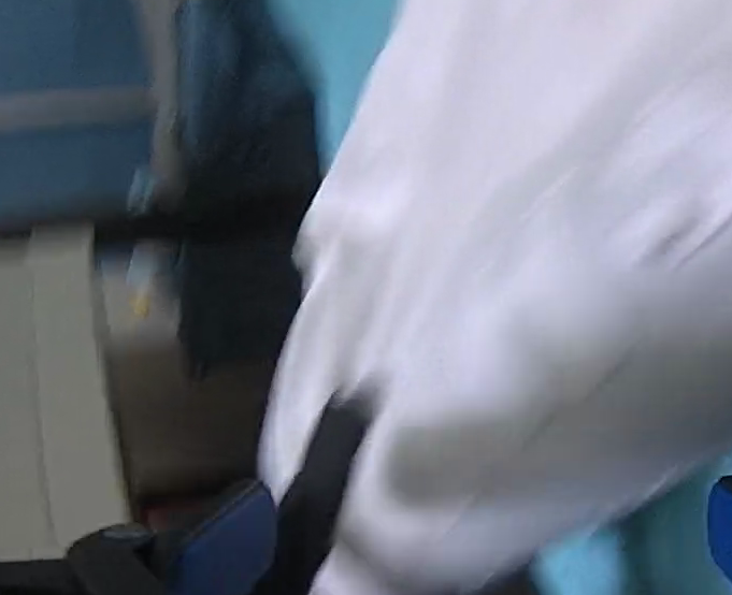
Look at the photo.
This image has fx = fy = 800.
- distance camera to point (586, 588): 0.285 m
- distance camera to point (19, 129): 1.470 m
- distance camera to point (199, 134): 1.107 m
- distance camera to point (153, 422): 1.711 m
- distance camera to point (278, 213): 0.972 m
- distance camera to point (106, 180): 1.556 m
